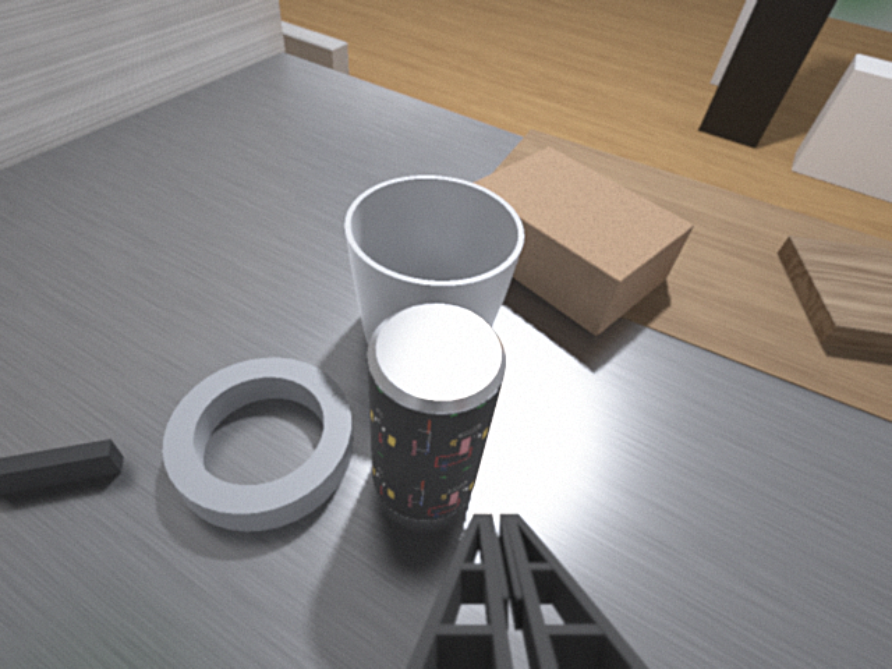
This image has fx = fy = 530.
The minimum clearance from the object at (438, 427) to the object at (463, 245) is 3.5 cm.
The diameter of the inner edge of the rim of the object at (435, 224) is 11.0 cm.
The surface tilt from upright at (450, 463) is 0°.
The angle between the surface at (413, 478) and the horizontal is 90°.
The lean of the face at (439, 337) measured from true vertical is 90°.
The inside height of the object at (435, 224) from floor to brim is 9.5 cm.
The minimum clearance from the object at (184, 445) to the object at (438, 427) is 1.5 cm.
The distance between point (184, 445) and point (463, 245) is 23.9 cm.
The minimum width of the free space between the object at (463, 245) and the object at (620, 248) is 4.0 cm.
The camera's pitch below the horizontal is 48°.
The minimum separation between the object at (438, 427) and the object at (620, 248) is 15.0 cm.
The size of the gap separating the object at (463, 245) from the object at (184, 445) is 4.4 cm.
